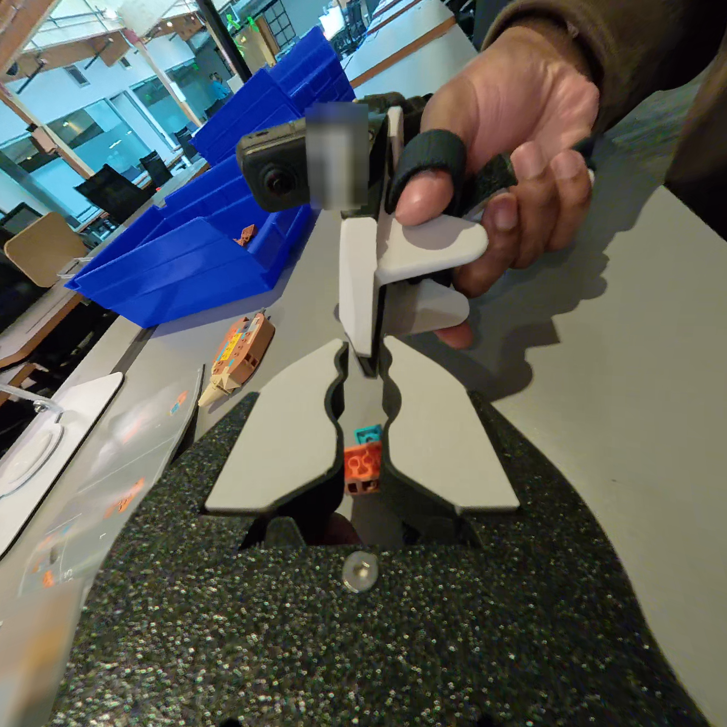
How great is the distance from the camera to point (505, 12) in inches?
6.79

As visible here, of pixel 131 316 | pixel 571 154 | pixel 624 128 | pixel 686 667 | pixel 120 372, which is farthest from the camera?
pixel 624 128

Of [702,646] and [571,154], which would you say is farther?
[571,154]

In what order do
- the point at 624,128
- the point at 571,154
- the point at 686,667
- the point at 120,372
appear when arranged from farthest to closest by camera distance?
the point at 624,128
the point at 120,372
the point at 571,154
the point at 686,667

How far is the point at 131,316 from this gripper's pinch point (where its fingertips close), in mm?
455

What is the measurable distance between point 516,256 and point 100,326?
2.248 meters

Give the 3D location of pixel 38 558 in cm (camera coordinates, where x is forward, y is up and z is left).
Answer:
(21.8, -14.0, 23.3)

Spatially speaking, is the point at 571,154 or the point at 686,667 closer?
the point at 686,667

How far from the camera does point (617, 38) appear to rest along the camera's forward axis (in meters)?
0.162

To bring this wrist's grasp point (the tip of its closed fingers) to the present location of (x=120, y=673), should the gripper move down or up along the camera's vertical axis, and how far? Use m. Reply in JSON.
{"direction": "down", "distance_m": 0.050}

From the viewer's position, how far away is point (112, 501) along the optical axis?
0.222m

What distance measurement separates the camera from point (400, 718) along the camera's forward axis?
3.7 cm

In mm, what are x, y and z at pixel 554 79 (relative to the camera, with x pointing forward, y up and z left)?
(147, 137, -92)

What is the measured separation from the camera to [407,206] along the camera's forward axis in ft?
0.403

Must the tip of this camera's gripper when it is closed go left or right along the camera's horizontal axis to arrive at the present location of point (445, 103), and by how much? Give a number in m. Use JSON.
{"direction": "right", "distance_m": 0.039}

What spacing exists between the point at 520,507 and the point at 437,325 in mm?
110

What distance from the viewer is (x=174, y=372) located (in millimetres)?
345

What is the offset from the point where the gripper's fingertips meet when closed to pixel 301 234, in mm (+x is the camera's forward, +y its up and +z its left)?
(278, 170, 85)

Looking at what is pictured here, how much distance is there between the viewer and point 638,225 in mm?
189

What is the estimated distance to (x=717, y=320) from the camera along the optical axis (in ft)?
0.457

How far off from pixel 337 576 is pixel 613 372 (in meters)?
0.160

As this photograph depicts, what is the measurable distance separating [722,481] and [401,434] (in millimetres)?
124

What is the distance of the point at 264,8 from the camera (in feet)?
15.341

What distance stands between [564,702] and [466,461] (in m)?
0.040

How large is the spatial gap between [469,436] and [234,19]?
7511mm

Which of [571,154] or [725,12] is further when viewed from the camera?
[725,12]

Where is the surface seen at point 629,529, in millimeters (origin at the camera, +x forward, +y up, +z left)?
(112, -61, -98)
